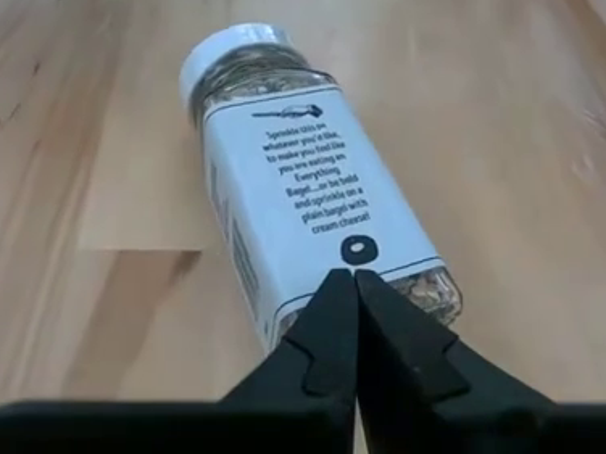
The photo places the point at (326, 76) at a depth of 14.6 cm.
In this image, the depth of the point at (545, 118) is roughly 17.5 cm.
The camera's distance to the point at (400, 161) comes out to 15.8 cm.
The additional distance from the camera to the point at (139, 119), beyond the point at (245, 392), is 9.4 cm.
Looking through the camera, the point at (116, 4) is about 18.2 cm away.
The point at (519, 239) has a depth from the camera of 14.6 cm.
